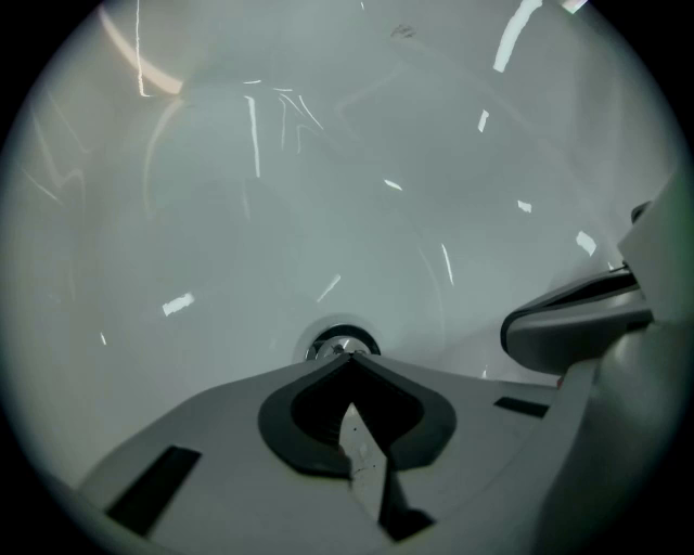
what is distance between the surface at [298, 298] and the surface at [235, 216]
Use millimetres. Around 91 mm.
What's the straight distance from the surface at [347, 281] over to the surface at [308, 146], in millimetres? Around 176 mm.
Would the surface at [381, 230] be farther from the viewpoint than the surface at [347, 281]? Yes.
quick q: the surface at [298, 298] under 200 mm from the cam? Yes.
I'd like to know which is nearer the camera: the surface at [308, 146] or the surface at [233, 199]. The surface at [233, 199].
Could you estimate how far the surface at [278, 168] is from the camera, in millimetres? Around 151 mm.
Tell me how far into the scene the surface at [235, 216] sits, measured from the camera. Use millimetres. Around 121 mm.
